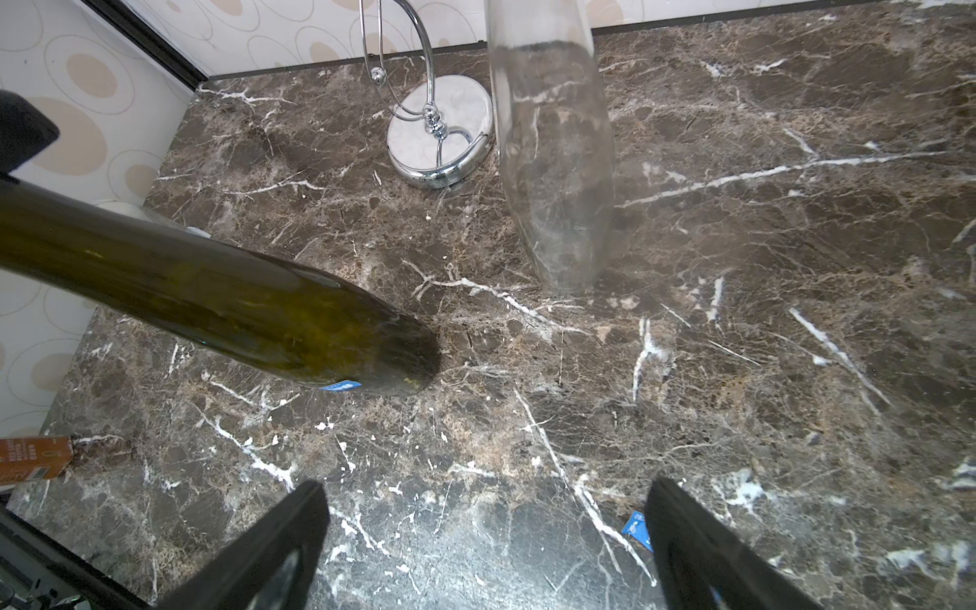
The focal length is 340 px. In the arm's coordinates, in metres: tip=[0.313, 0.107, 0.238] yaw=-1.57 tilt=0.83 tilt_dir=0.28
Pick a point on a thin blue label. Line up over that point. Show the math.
Thin blue label: pixel (635, 528)
Spot straight below the gripper: (562, 450)
Gap right in the image ≈ 0.054 m
Gap up in the image ≈ -0.053 m
Image right, in the arm's axes = (cos(yaw), sin(yaw)) = (cos(-1.57), sin(-1.57)) = (0.001, -1.000)
Image up, in the arm's axes = (-sin(yaw), cos(yaw)) = (1.000, 0.001)
Move = gap right × image right + gap up × image up = 0.054 × (0.001, -1.000) + (-0.053) × (1.000, 0.001) = (-0.053, -0.054) m
Goal = tip + move = (0.313, 0.107) + (-0.053, -0.054) = (0.260, 0.053) m
Length of the move = √((-0.053)² + (-0.054)²) = 0.076 m
Lined up to begin with (within 0.02 m)? 0.076 ≥ 0.02, so no
